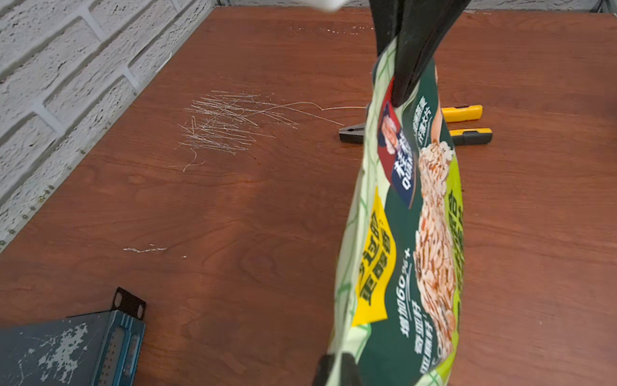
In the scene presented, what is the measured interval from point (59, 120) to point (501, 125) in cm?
58.6

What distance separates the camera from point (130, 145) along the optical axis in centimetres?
48.4

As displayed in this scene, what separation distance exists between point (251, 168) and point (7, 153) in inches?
11.75

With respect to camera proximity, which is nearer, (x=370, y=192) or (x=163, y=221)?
(x=370, y=192)

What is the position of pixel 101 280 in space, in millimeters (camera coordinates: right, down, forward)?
(-215, 86, 365)

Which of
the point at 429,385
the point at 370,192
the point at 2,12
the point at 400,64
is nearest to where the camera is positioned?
the point at 370,192

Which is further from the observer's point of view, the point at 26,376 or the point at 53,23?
the point at 53,23

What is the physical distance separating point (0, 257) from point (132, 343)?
250mm

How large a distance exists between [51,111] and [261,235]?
34.9 cm

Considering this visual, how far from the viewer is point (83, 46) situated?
1.602 feet

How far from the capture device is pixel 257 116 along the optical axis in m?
0.458

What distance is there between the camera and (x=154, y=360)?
0.305 meters

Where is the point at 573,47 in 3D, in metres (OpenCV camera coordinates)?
(0.381, -0.195, 0.416)

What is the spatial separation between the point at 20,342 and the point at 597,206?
0.532 metres

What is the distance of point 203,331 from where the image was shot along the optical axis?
1.014 feet

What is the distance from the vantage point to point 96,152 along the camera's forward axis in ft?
1.607

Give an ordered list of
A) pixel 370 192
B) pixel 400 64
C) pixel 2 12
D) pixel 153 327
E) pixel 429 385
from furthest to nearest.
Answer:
pixel 2 12, pixel 153 327, pixel 429 385, pixel 400 64, pixel 370 192

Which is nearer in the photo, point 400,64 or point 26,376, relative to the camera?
point 400,64

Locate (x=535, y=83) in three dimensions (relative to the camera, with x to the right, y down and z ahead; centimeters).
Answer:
(30.2, -13.6, 39.2)

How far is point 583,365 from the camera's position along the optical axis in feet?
0.749

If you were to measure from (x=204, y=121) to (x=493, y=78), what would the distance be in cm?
41.1

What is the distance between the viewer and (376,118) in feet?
0.396

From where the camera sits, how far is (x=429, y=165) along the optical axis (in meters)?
0.180
